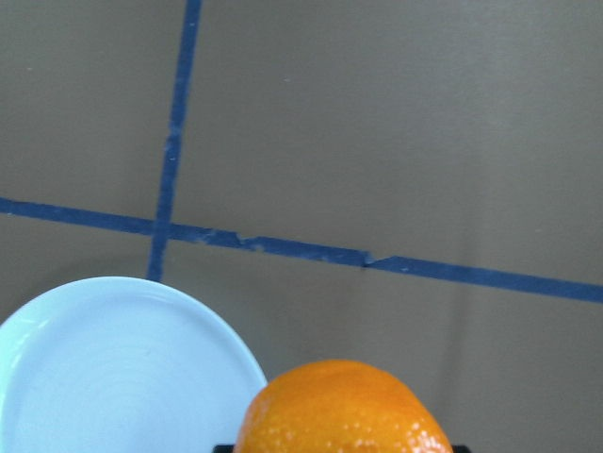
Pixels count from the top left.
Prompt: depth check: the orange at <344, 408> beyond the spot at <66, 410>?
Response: no

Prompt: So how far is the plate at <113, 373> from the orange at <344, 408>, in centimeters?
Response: 18.8 centimetres

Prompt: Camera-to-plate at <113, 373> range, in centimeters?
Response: 26.8 centimetres

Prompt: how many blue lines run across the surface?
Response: there are two blue lines, and they cross each other.

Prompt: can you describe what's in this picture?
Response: it's a view of a grey-brown surface marked with crossing blue lines that look a bit worn in places. a pale, round plate-like item sits at the lower left, and a shiny, rounded orange thing pokes in at the bottom edge.

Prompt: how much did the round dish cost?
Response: i can't tell its price from a photo.

